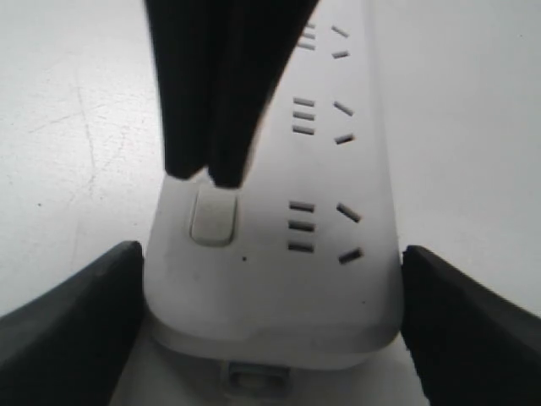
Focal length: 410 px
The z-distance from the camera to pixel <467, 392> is 7.9 centimeters.
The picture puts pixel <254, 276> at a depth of 9.6 centimeters.
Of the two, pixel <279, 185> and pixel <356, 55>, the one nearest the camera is pixel <279, 185>.
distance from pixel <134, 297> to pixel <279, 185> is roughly 4.6 centimeters
